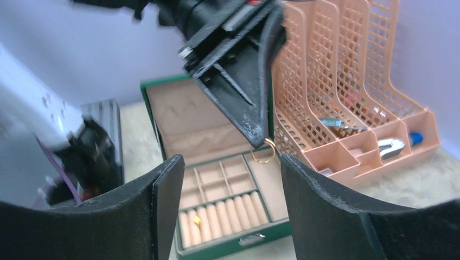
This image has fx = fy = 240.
Tell me the along-axis distance from the gripper's tips to the green jewelry box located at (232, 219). Measure in m. A rough figure will do. Leave out the unit.
Answer: 0.05
